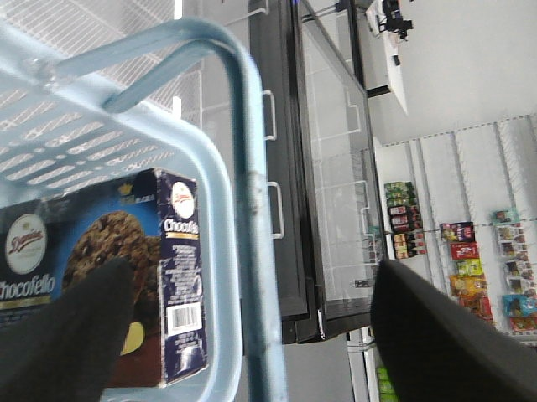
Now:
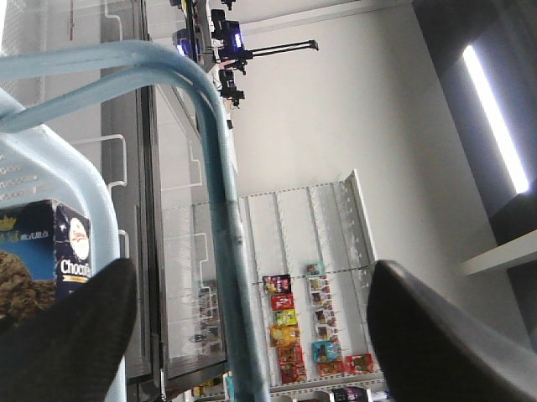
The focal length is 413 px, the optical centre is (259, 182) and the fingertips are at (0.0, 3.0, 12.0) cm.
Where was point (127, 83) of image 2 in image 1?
[187, 58]
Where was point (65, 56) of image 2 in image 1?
[130, 40]
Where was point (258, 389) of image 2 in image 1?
[262, 352]
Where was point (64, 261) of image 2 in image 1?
[167, 220]
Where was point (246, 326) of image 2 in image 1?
[254, 293]
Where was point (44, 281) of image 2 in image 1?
[153, 237]
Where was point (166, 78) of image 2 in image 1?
[212, 48]
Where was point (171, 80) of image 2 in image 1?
[214, 50]
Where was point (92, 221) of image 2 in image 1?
[207, 182]
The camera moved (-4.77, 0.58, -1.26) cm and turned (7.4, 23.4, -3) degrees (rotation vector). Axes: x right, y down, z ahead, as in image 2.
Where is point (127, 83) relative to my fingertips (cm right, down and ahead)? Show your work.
Same point in image 1: (187, 58)
Lens distortion: small
With the camera's turn undone = (187, 58) rotated by (-7.4, -23.4, 3) degrees = (1, 90)
Parallax in x = 1 - 127 = -126 px
Pixels from centre = 1 - 259 = -258 px
Depth = (focal length * move right - pixels from centre * move ahead) / parallax = (413 * (-4.77) - (-258) * (-1.26)) / (-126) = (-1970.01 - 325.08) / (-126) = -2295.09 / (-126) = 18.2 cm
Right of the camera = (x - centre x) * depth / focal length = (127 - 259) * 18.2 / 413 = -5.8 cm
Down from the camera = (y - centre y) * depth / focal length = (83 - 182) * 18.2 / 413 = -4.4 cm
From the fingertips = (right, down, depth) - fingertips = (-5.8, -4.4, 18.2) - (0.0, 3.0, 12.0) = (-5.8, -7.4, 6.2) cm
Would the fingertips close on that exact spot? no
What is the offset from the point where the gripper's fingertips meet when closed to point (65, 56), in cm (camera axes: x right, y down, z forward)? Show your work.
Same point in image 1: (130, 40)
Lens distortion: small
With the camera's turn undone = (130, 40) rotated by (-7.4, -23.4, 3) degrees = (-76, 58)
Parallax in x = -76 - 65 = -141 px
Pixels from centre = -76 - 259 = -335 px
Depth = (focal length * move right - pixels from centre * move ahead) / parallax = (413 * (-4.77) - (-335) * (-1.26)) / (-141) = (-1970.01 - 422.1) / (-141) = -2392.11 / (-141) = 17.0 cm
Right of the camera = (x - centre x) * depth / focal length = (65 - 259) * 17.0 / 413 = -8.0 cm
Down from the camera = (y - centre y) * depth / focal length = (56 - 182) * 17.0 / 413 = -5.2 cm
From the fingertips = (right, down, depth) - fingertips = (-8.0, -5.2, 17.0) - (0.0, 3.0, 12.0) = (-8.0, -8.2, 5.0) cm
Would the fingertips close on that exact spot? no
